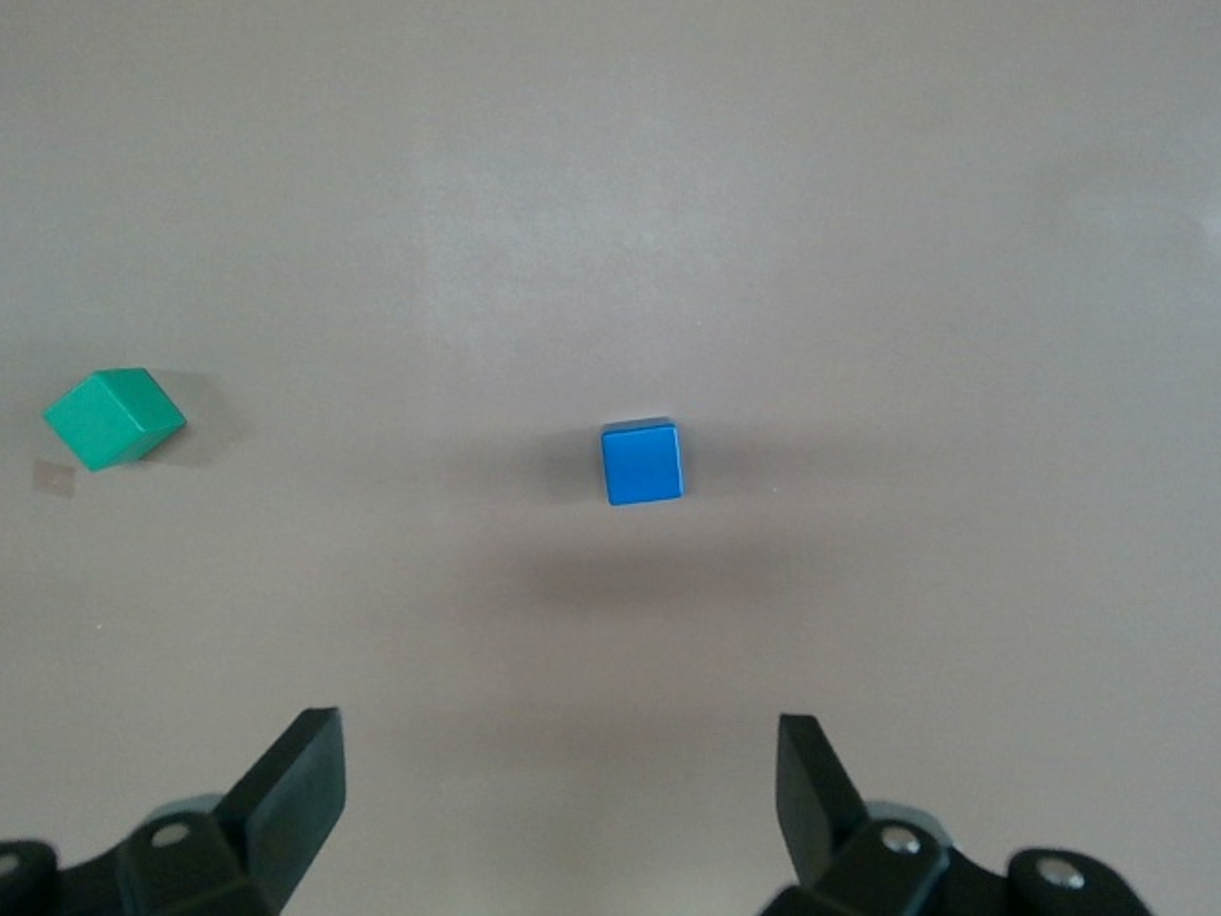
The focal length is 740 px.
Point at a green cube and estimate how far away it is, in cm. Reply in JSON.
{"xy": [113, 418], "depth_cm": 47.5}
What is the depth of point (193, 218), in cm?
50.3
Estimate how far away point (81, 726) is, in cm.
57.1
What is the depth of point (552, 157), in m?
0.497
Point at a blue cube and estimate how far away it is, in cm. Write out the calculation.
Location: (640, 462)
Edges: (638, 420), (646, 502)
Apparent size = √((646 − 638)² + (502 − 420)²) = 82 px
Actual size ≈ 5.4 cm
Distance from the camera = focal length × actual size ÷ apparent size = 740 × 5.4 ÷ 82 = 48.7 cm
